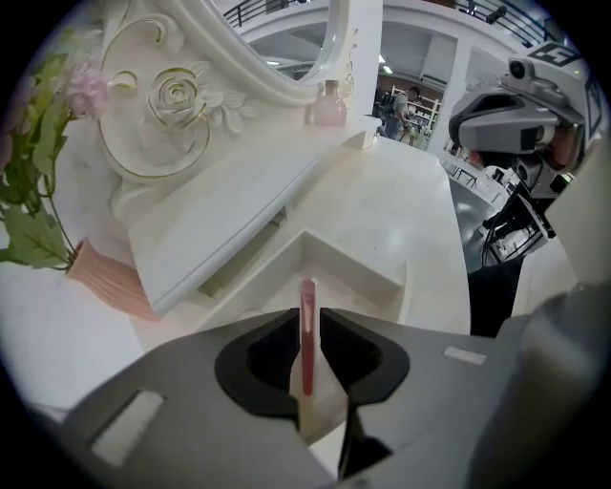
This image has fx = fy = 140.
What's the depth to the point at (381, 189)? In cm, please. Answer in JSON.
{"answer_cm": 29.1}

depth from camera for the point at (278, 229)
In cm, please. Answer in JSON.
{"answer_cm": 21.9}

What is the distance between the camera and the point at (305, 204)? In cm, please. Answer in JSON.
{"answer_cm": 25.6}

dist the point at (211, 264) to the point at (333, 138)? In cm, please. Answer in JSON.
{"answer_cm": 26.9}

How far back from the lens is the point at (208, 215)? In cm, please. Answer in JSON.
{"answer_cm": 11.6}

